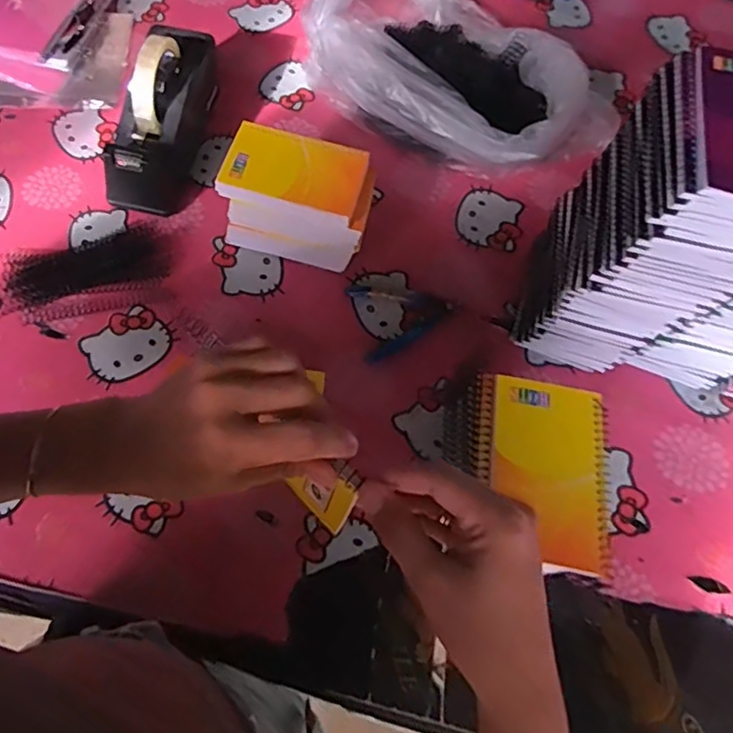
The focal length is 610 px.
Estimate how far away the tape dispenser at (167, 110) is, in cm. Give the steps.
Endpoints: (191, 30), (131, 210)
Real span: about 20.9 cm
Apparent span = sqrt((191 - 131)^2 + (210 - 30)^2) = 190 px
Depth = focal length * real span / apparent span = 610 * 20.9 / 190 = 67.1 cm
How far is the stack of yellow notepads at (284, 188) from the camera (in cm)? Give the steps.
Endpoints: (216, 176), (368, 216)
Real span: about 16.1 cm
Apparent span = sqrt((368 - 216)^2 + (216 - 176)^2) = 157 px
Depth = focal length * real span / apparent span = 610 * 16.1 / 157 = 62.6 cm
